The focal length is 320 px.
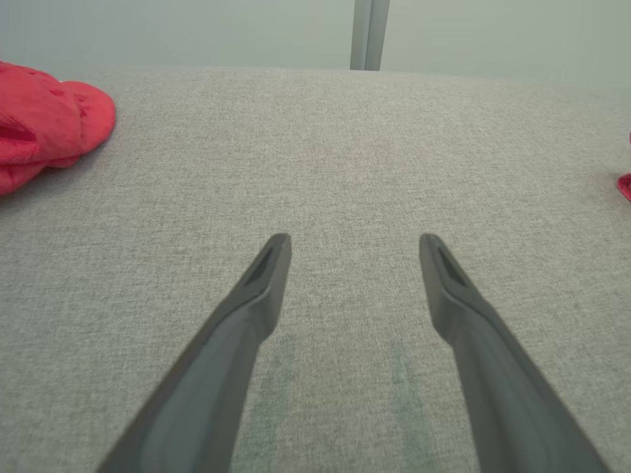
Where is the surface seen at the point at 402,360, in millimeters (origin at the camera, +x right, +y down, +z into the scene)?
(37, 52, 133)

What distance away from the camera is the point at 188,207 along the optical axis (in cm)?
18.6

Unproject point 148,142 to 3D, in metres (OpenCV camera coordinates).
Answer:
(-0.116, -0.066, 0.230)

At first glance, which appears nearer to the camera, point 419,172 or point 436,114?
point 419,172

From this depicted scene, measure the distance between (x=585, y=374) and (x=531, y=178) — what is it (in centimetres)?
13.4

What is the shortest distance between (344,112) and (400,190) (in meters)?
0.107

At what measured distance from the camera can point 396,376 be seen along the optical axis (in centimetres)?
13.0

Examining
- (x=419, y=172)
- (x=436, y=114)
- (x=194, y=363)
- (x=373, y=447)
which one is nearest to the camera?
(x=194, y=363)

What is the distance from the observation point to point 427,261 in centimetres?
9.3

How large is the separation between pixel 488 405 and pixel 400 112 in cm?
25.8

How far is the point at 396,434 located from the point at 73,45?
80.3cm

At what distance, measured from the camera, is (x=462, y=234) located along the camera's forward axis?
0.574 feet

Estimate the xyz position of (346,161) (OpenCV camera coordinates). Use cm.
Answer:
(2.1, -5.2, 21.8)

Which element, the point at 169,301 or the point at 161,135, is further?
the point at 161,135

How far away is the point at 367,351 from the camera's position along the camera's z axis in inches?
5.35

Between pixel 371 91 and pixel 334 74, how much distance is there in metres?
0.060

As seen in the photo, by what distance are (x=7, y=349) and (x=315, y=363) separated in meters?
0.125

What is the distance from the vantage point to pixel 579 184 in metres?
0.207

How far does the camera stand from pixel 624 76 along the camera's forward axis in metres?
0.712

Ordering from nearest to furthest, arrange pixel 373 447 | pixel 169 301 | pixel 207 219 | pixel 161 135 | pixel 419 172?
1. pixel 373 447
2. pixel 169 301
3. pixel 207 219
4. pixel 419 172
5. pixel 161 135

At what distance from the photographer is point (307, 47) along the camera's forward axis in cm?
63.2

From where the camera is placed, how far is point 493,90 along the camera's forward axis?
329 millimetres

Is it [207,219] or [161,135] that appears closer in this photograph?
[207,219]
